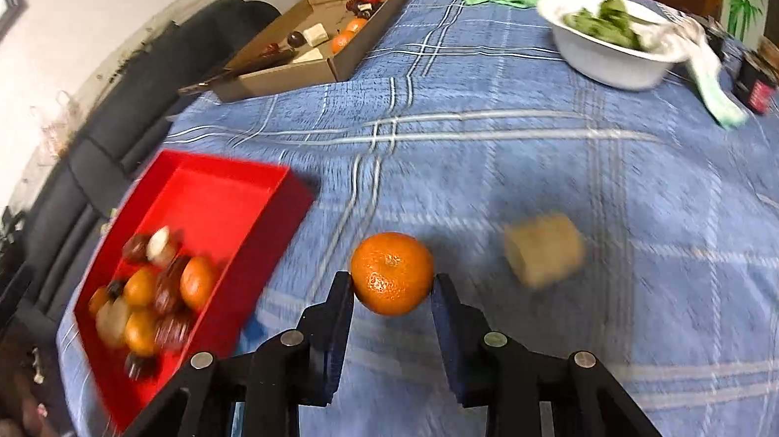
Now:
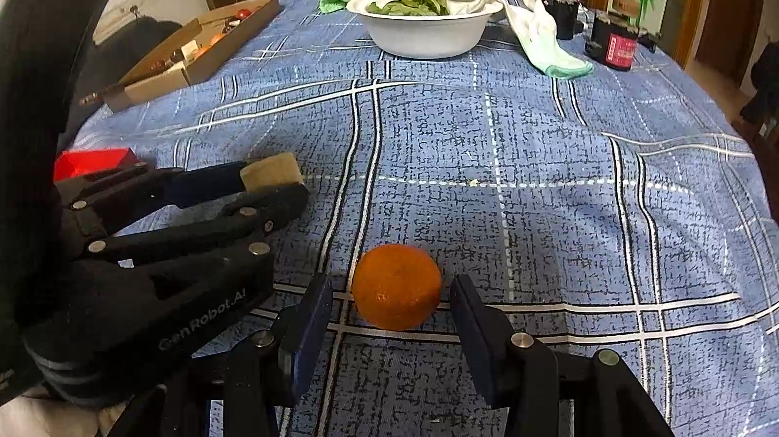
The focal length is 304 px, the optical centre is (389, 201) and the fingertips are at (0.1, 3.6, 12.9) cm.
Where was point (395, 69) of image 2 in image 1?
[607, 102]
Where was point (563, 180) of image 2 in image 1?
[751, 257]
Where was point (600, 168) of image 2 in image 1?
[773, 247]
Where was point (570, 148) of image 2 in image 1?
[757, 225]
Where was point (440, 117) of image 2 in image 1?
[676, 182]
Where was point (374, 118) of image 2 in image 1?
[617, 172]
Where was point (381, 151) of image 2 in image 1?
[626, 212]
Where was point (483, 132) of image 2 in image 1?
[705, 201]
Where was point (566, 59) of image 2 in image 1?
[730, 106]
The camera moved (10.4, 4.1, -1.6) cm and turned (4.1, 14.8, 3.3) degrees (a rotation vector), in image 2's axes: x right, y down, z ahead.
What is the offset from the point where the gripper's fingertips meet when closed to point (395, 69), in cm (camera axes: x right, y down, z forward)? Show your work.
Same point in image 1: (607, 102)
Lens distortion: too large to triangulate
Depth by eye ≈ 23.4 cm
Right of the camera ≈ 0.6 cm
Down from the camera ≈ -10.9 cm
From the fingertips = (right, down, depth) - fingertips = (0.6, -10.9, 23.4) - (0.1, 3.6, 12.9) = (0.5, -14.5, 10.5) cm
Would closing now pinch that exact spot? no
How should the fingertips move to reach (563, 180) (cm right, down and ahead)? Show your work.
Same point in image 1: (751, 257)
Lens distortion: too large to triangulate
Depth by eye ≈ 14.4 cm
Right of the camera ≈ 9.3 cm
Down from the camera ≈ -1.2 cm
From the fingertips = (right, down, depth) - fingertips = (9.3, -1.2, 14.4) - (0.1, 3.6, 12.9) = (9.2, -4.8, 1.5) cm
Would closing now pinch that exact spot? no
